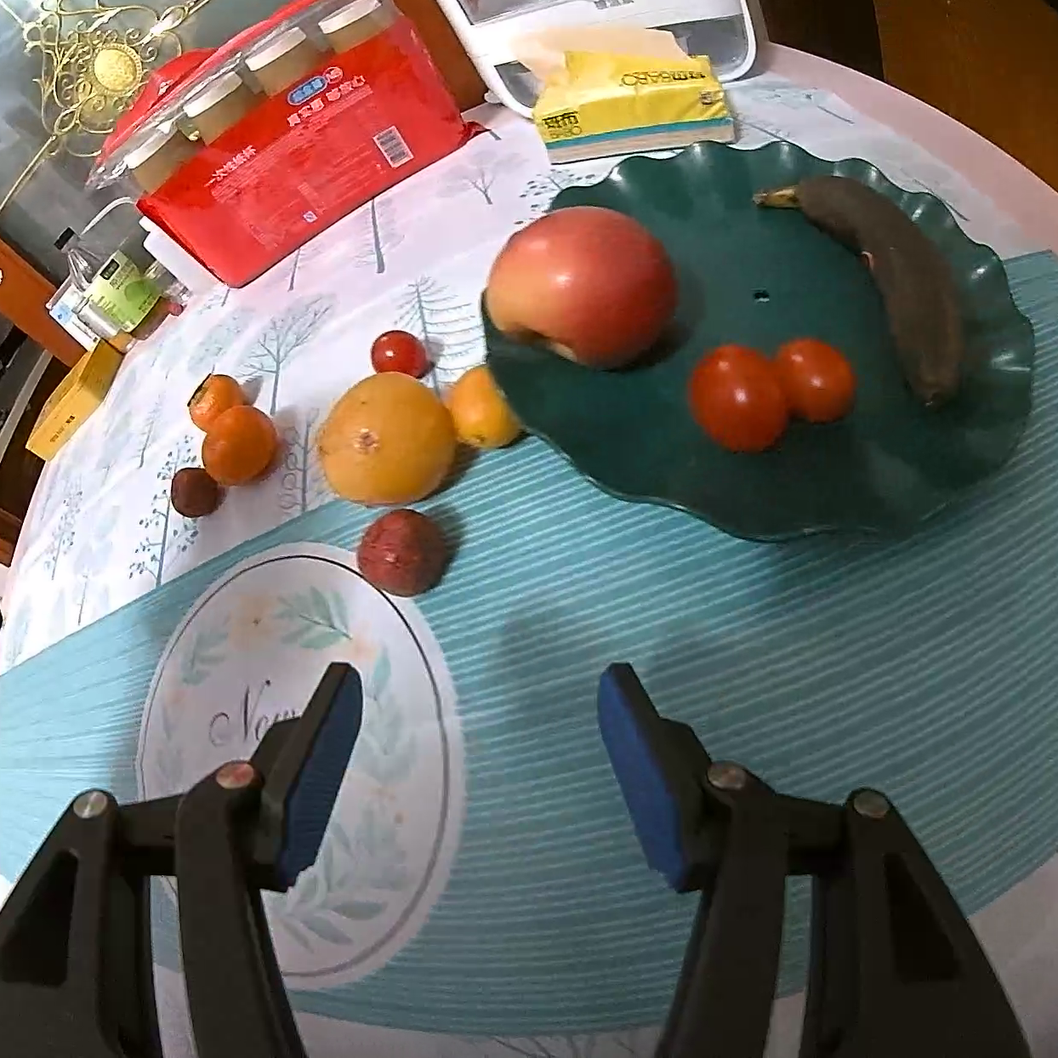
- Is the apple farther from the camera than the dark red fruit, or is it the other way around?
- The dark red fruit.
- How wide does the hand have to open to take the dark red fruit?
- Around 3.2 cm.
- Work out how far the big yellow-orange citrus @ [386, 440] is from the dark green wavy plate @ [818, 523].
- Around 14.2 cm.
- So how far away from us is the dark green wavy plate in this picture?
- Around 12.0 cm.
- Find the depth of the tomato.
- Around 23.7 cm.
